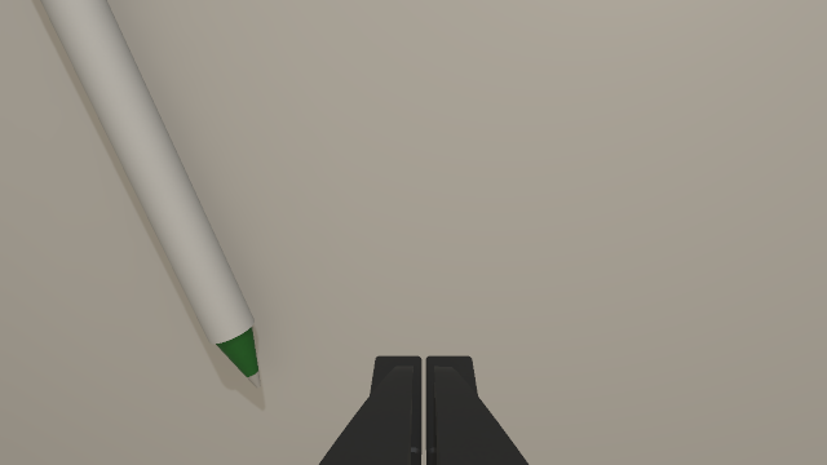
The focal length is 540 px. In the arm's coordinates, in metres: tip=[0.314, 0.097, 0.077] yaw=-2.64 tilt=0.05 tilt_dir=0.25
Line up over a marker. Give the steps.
Marker: at (157, 173)
Going straight down, the gripper lands at: (430, 291)
Error right in the image ≈ -0.069 m
Error up in the image ≈ 0.037 m
Image right, in the arm's axes = (cos(yaw), sin(yaw)) = (cos(-2.64), sin(-2.64)) = (-0.877, -0.481)
Image up, in the arm's axes = (-sin(yaw), cos(yaw)) = (0.481, -0.877)
Move = error right · image right + error up · image up = -0.069 · (-0.877, -0.481) + 0.037 · (0.481, -0.877) = (0.078, 0.001) m
New position = tip + move = (0.314, 0.097) + (0.078, 0.001) = (0.392, 0.098) m
Length of the move = √(0.078² + 0.001²) = 0.078 m
Lined up already (within 0.02 m)? 0.078 ≥ 0.02, so no
